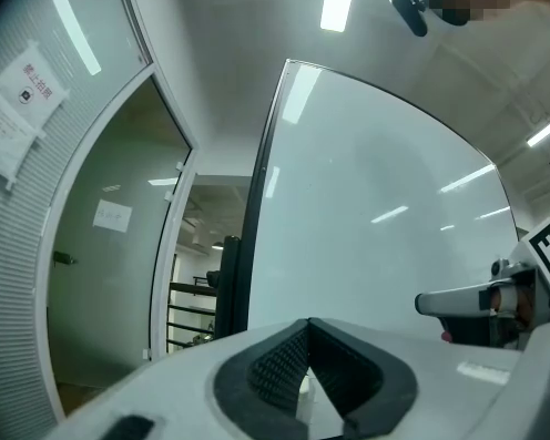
(1) Which is more close to camera, the spot at column 441, row 216 or the spot at column 177, row 174?
Solution: the spot at column 441, row 216
(2) Work out how much farther the spot at column 192, row 157 lies from the camera than the spot at column 447, row 304 does. A rough figure will do. Say it as you would aloud.
Solution: sixty-two inches
(3) Measure the spot at column 287, row 201 to the spot at column 348, row 320, straight line. A rough figure will do. Say it as you would aloud.
Solution: eight inches
(4) camera to the spot at column 287, row 201 distance pls
A rough figure will do. Say it as you would aloud.
Solution: ten inches
(5) What depth does the camera see the spot at column 333, row 269 at? A rough figure will do. Say it as you would aloud.
Solution: nine inches
(6) Roughly how far is the spot at column 441, row 216 from the spot at column 192, row 157 in the actual scene? A rough figure will do. Say it as you would aloud.
Solution: seventy-eight inches
(7) depth from camera for the spot at column 348, row 320
A rough figure will do. Say it as you would aloud.
Solution: eight inches
